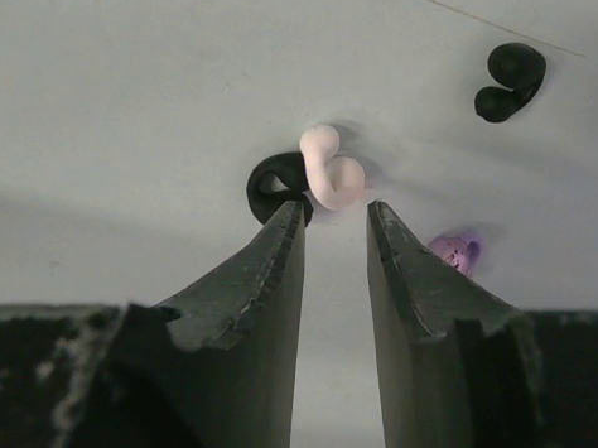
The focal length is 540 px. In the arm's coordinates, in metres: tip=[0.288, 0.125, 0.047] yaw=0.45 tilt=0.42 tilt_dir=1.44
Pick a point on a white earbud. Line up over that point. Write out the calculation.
White earbud: at (333, 174)
Where the gripper would land: (319, 172)
Gap right in the image ≈ 0.006 m
Gap up in the image ≈ -0.004 m
Image right, in the arm's axes = (cos(yaw), sin(yaw)) = (cos(0.45), sin(0.45)) = (0.900, 0.435)
Image up, in the arm's axes = (-sin(yaw), cos(yaw)) = (-0.435, 0.900)
Move = gap right · image right + gap up · image up = 0.006 · (0.900, 0.435) + (-0.004) · (-0.435, 0.900) = (0.007, -0.001) m
Target = tip + move = (0.288, 0.125) + (0.007, -0.001) = (0.295, 0.124) m
Distance to move = √(0.007² + (-0.001)²) = 0.007 m
Already lined up (within 0.02 m)? 0.007 < 0.02, so yes
